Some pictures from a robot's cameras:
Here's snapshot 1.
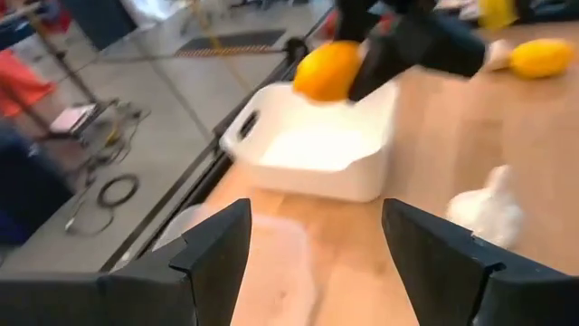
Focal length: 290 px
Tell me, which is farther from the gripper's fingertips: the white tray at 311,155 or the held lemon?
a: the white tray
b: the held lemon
a: the white tray
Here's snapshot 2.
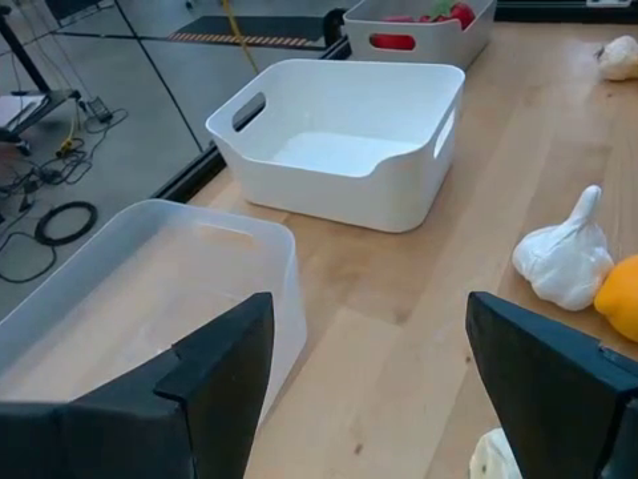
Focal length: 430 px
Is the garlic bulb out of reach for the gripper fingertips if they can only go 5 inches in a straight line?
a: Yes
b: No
a: Yes
